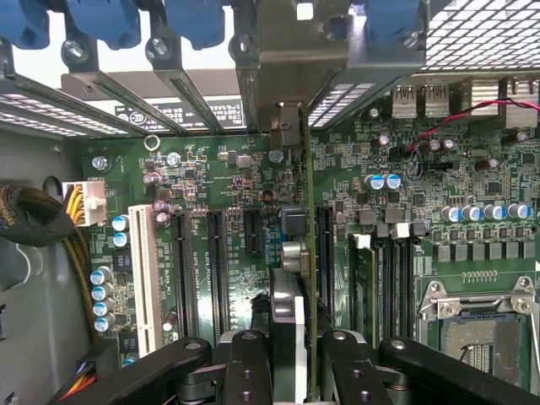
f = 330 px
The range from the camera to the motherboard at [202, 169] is 19.0 centimeters.
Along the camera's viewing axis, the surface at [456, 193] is 19.5 centimeters out.
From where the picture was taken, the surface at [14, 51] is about 7.8 centimeters away.
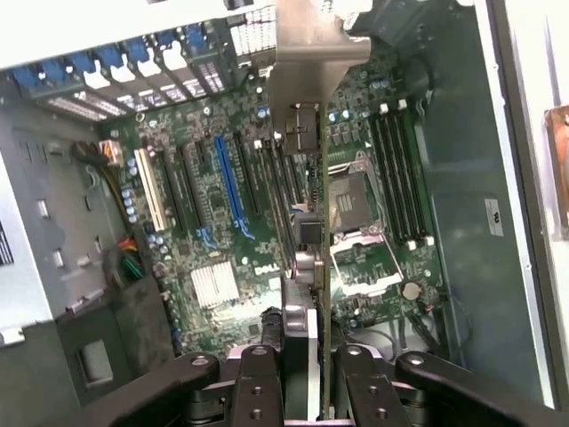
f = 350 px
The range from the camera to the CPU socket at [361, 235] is 37.9 centimeters.
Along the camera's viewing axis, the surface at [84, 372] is 25.0 centimeters out.
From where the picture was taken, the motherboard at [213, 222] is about 37.8 centimeters away.
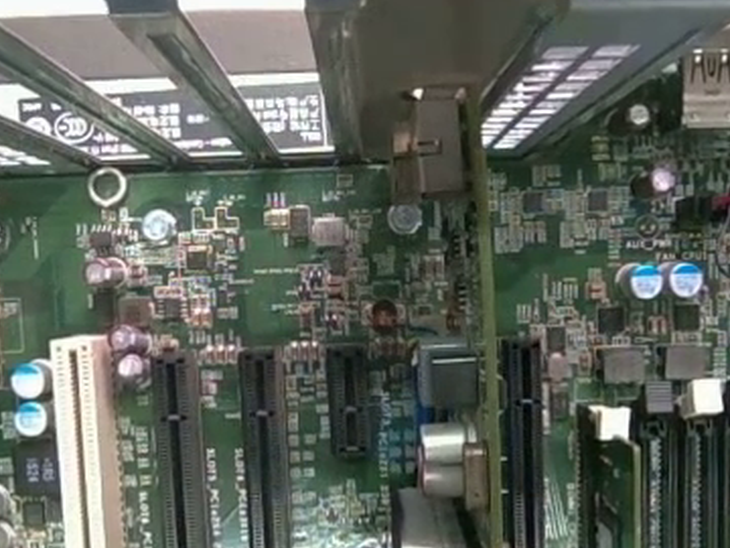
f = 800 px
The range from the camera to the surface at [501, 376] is 18.7 centimeters.
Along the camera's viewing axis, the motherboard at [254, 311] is 19.3 centimeters out.
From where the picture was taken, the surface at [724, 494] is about 18.9 centimeters away.
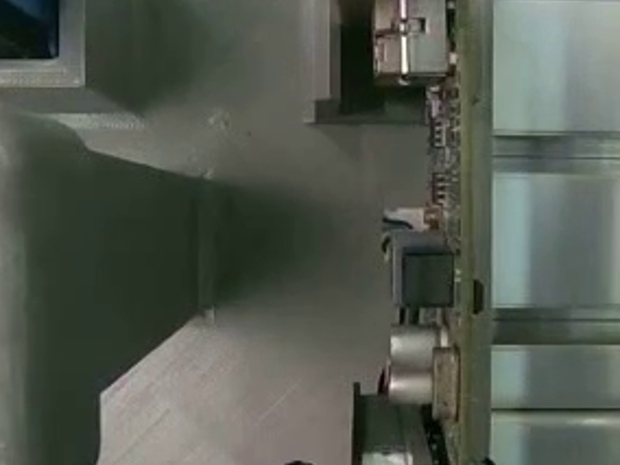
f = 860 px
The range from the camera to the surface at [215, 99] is 19.1 centimeters.
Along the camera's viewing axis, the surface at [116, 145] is 19.2 centimeters out.
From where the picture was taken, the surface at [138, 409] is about 19.3 centimeters away.
